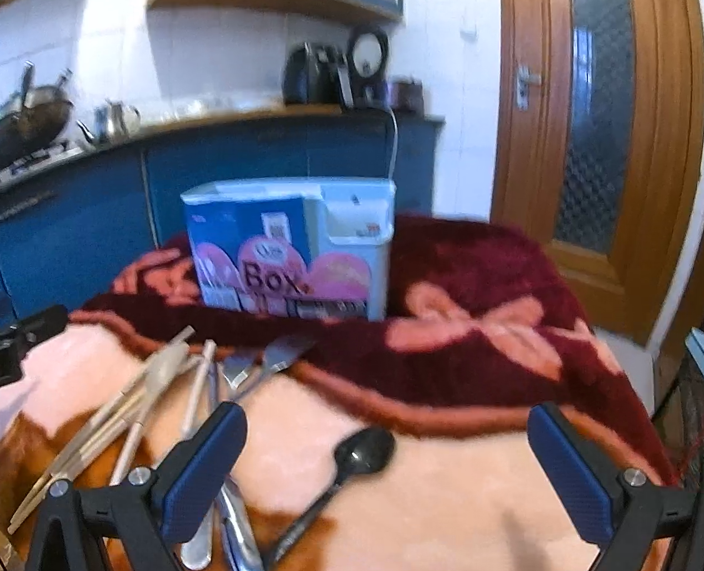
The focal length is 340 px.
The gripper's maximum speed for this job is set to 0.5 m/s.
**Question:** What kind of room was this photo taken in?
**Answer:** It was taken in a kitchen.

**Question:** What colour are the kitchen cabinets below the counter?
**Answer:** Blue.

**Question:** How far away does the spot at 328,515 sit from the point where this was shot in inches?
**Answer:** Its depth is about 5.3 inches.

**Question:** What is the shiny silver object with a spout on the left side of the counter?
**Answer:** It is a metal kettle or teapot.

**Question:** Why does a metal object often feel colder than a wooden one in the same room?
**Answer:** Metal conducts heat away from your skin faster than wood does.

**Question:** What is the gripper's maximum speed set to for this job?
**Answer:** 0.5 m/s

**Question:** depth from camera for the black spoon at 351,471
Measure in inches.
**Answer:** The camera is 6.0 inches from the black spoon at 351,471.

